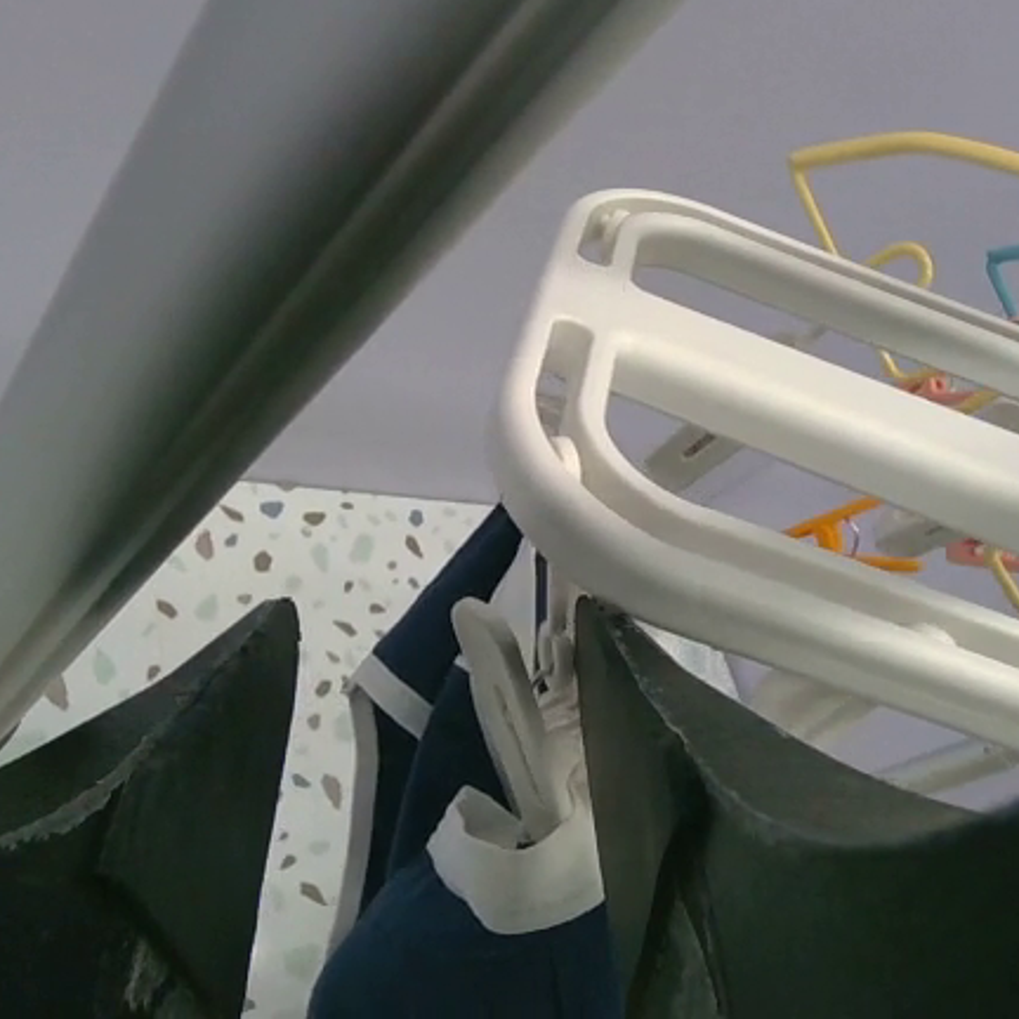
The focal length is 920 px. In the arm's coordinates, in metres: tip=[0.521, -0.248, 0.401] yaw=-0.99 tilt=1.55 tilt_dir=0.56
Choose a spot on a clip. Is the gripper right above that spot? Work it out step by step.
Clip: pixel (513, 741)
Where the gripper would land: (438, 612)
Offset right in the picture ≈ 0.026 m
Offset up in the picture ≈ -0.011 m
Picture right, in the arm's axes = (cos(yaw), sin(yaw)) = (cos(-0.99), sin(-0.99)) = (0.549, -0.836)
Picture up, in the arm's axes = (-sin(yaw), cos(yaw)) = (0.836, 0.549)
Move = offset right × picture right + offset up × picture up = 0.026 × (0.549, -0.836) + (-0.011) × (0.836, 0.549) = (0.005, -0.028) m
Target = tip + move = (0.521, -0.248) + (0.005, -0.028) = (0.526, -0.276) m
Length of the move = √(0.005² + (-0.028)²) = 0.028 m
Lined up (within 0.02 m)? 0.028 ≥ 0.02, so no
